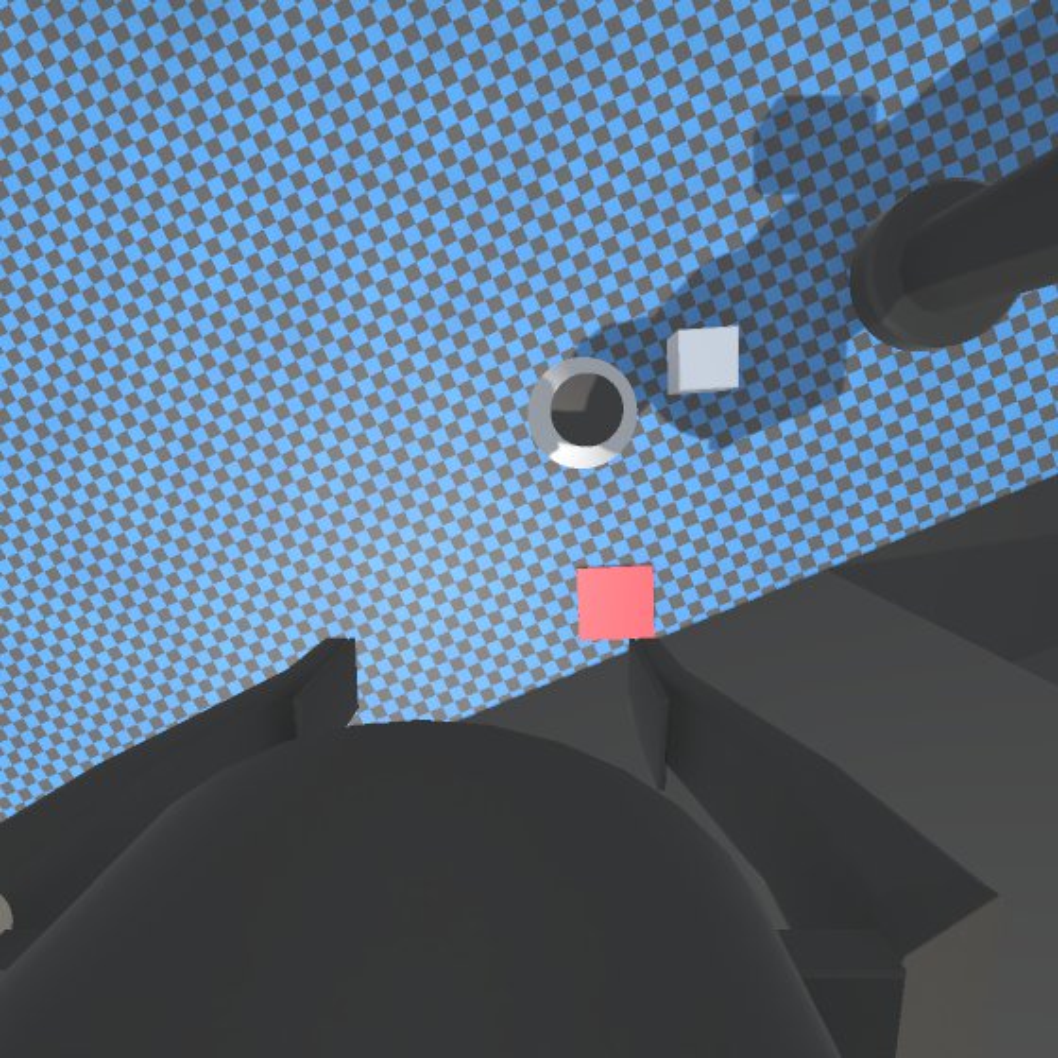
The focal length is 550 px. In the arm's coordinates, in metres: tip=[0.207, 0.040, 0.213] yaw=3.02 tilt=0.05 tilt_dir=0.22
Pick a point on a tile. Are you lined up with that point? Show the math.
Tile: pixel (614, 601)
Spot straight below the gripper: (528, 535)
Gap right in the picture ≈ 0.059 m
Gap up in the picture ≈ -0.044 m
Picture right, in the arm's axes = (cos(yaw), sin(yaw)) = (cos(3.02), sin(3.02)) = (-0.993, 0.121)
Picture up, in the arm's axes = (-sin(yaw), cos(yaw)) = (-0.121, -0.993)
Move = gap right × picture right + gap up × picture up = 0.059 × (-0.993, 0.121) + (-0.044) × (-0.121, -0.993) = (-0.053, 0.051) m
Goal = tip + move = (0.207, 0.040) + (-0.053, 0.051) = (0.154, 0.091) m
Length of the move = √((-0.053)² + 0.051²) = 0.074 m
Lined up (within 0.02 m)? 0.074 ≥ 0.02, so no
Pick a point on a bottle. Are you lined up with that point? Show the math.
Bottle: pixel (582, 412)
Spot straight below the gripper: (528, 535)
Gap right in the picture ≈ 0.028 m
Gap up in the picture ≈ 0.075 m
Picture right, in the arm's axes = (cos(yaw), sin(yaw)) = (cos(3.02), sin(3.02)) = (-0.993, 0.121)
Picture up, in the arm's axes = (-sin(yaw), cos(yaw)) = (-0.121, -0.993)
Move = gap right × picture right + gap up × picture up = 0.028 × (-0.993, 0.121) + 0.075 × (-0.121, -0.993) = (-0.037, -0.071) m
Goal = tip + move = (0.207, 0.040) + (-0.037, -0.071) = (0.170, -0.031) m
Length of the move = √((-0.037)² + (-0.071)²) = 0.080 m
Lined up (within 0.02 m)? 0.080 ≥ 0.02, so no
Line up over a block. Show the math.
Block: pixel (703, 359)
Spot straight below the gripper: (528, 535)
Gap right in the picture ≈ 0.101 m
Gap up in the picture ≈ 0.108 m
Picture right, in the arm's axes = (cos(yaw), sin(yaw)) = (cos(3.02), sin(3.02)) = (-0.993, 0.121)
Picture up, in the arm's axes = (-sin(yaw), cos(yaw)) = (-0.121, -0.993)
Move = gap right × picture right + gap up × picture up = 0.101 × (-0.993, 0.121) + 0.108 × (-0.121, -0.993) = (-0.113, -0.095) m
Goal = tip + move = (0.207, 0.040) + (-0.113, -0.095) = (0.094, -0.055) m
Length of the move = √((-0.113)² + (-0.095)²) = 0.148 m
Lined up before the move (within 0.02 m)? 0.148 ≥ 0.02, so no
